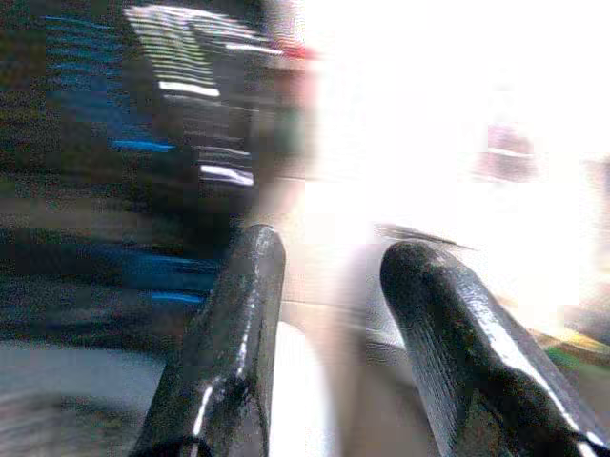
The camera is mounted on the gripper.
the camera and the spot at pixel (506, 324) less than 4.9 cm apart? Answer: No.
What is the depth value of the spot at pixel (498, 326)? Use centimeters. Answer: The spot at pixel (498, 326) sits 6 cm from the camera.
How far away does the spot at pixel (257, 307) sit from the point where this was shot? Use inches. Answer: From the viewpoint of this photo, the spot at pixel (257, 307) is 3 in away.
